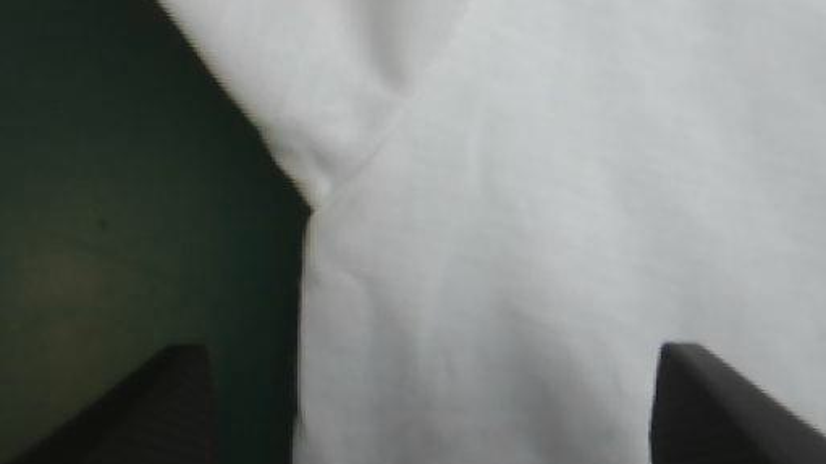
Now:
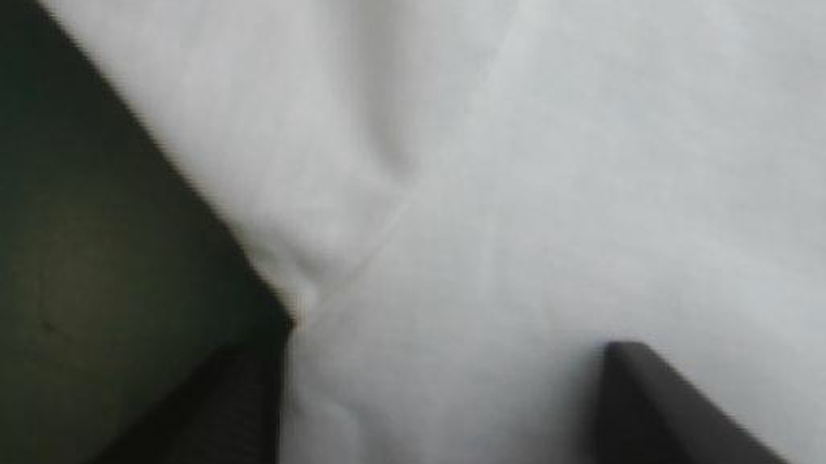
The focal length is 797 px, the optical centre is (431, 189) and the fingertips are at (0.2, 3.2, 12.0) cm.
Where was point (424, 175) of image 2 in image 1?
[418, 87]
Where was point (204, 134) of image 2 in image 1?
[241, 52]
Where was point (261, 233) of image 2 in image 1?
[285, 133]
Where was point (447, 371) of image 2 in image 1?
[440, 251]
